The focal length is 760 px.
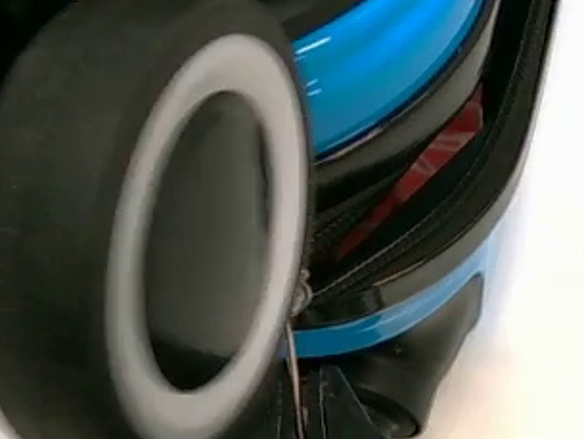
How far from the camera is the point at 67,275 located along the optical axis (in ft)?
0.22

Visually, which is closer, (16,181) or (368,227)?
(16,181)

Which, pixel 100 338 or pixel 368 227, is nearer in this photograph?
pixel 100 338

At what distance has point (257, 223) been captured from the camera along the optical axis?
0.09 metres

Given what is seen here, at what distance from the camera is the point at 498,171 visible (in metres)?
0.15

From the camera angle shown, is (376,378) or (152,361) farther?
(376,378)

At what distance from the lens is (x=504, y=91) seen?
0.16 meters

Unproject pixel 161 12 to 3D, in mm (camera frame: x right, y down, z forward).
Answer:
(-13, -20, 76)

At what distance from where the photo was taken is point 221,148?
3.24 inches

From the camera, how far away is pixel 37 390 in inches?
2.80

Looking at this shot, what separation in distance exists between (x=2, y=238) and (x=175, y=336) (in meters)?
0.02

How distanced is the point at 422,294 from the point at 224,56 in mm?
87

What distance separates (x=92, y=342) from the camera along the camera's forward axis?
0.226 ft

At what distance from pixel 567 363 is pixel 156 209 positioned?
8.05 inches

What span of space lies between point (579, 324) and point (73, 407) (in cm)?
21.5

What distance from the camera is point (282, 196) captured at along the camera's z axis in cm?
9.5

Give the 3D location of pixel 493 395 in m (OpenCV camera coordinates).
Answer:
(0.066, 0.058, 0.241)

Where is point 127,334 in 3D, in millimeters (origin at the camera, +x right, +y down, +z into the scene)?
(-16, 11, 72)

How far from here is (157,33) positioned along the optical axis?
7.4cm
